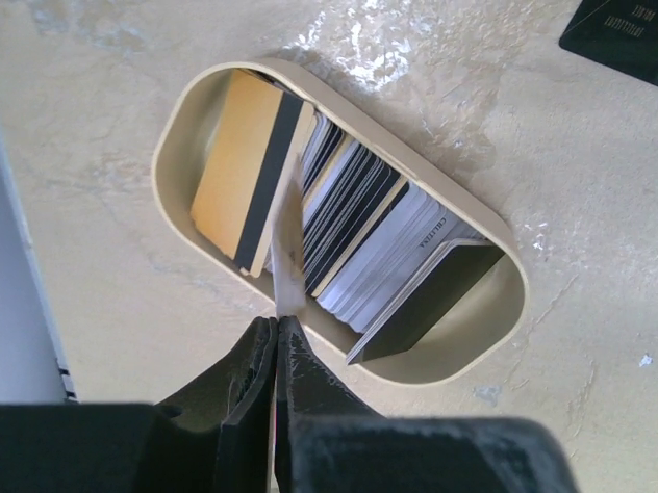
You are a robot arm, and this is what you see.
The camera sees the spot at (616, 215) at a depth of 8.6 in.
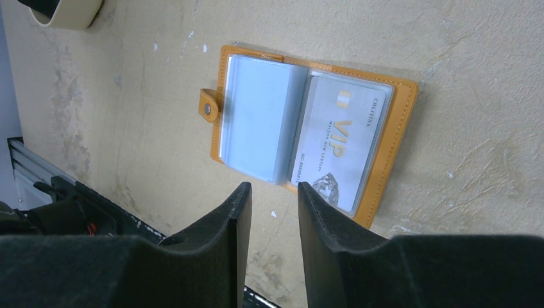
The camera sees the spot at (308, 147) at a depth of 8.3 in.
